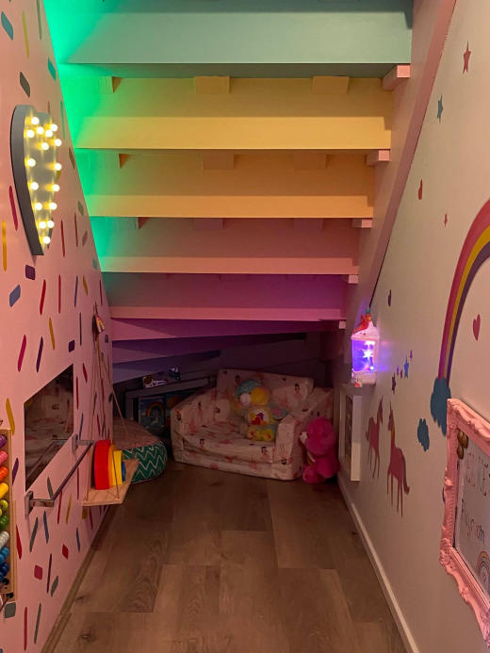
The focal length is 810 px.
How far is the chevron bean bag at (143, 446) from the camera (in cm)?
433.2
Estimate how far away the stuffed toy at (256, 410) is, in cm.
460.2
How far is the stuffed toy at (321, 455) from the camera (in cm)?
427.3
